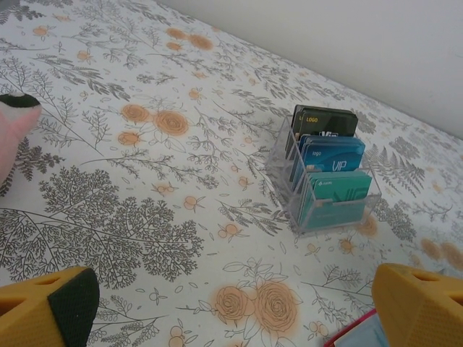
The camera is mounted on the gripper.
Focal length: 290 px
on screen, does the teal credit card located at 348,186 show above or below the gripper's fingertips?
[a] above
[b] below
a
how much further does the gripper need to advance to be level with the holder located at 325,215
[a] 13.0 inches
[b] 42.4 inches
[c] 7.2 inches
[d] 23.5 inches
c
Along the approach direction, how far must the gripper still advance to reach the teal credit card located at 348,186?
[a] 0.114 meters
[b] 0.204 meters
b
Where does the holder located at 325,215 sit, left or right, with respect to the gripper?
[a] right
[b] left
a
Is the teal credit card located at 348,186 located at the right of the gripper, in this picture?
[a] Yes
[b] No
a
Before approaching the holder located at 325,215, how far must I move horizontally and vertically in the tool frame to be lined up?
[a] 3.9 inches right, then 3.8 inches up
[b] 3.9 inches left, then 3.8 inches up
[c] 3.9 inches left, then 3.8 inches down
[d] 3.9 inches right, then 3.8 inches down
d
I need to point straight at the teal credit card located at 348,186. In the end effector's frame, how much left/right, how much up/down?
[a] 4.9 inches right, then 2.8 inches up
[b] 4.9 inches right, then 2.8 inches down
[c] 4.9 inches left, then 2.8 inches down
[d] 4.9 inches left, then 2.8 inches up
b
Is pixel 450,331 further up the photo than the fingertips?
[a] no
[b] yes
a
